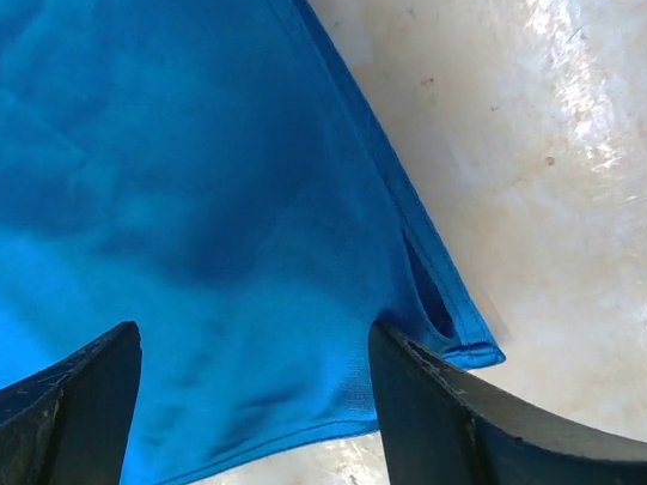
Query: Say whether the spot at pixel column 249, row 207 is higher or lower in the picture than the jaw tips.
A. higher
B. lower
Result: A
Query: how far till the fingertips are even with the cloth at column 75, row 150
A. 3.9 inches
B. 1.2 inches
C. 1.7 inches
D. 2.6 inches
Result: C
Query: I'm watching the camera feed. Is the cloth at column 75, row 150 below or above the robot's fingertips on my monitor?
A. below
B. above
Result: B
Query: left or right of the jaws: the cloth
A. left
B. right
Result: A
